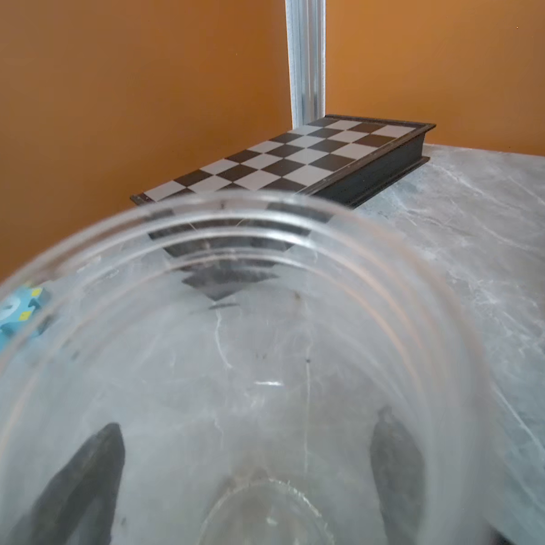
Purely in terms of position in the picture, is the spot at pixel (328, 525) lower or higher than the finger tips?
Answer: lower
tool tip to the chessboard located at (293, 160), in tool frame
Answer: right by 1.8 inches, then up by 1.4 inches, then forward by 11.2 inches
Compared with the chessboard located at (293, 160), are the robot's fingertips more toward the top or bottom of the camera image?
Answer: bottom
